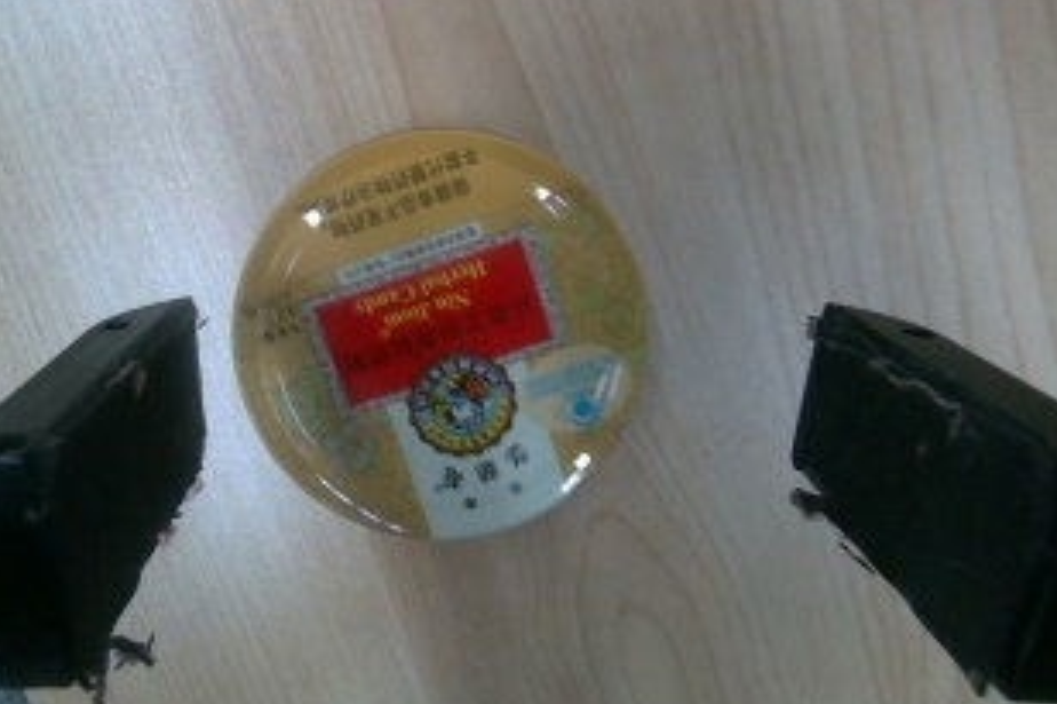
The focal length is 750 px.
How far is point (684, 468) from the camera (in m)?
0.155
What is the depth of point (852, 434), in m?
0.084
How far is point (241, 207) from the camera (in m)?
0.145
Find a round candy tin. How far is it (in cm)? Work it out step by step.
Pixel: (444, 303)
Edges: (295, 478), (584, 189)
Size in the image = sqrt((584 - 295)^2 + (478 - 189)^2) = 409 px
Actual size ≈ 6.9 cm
Distance = focal length * actual size / size in the image = 750 * 6.9 / 409 = 12.7 cm
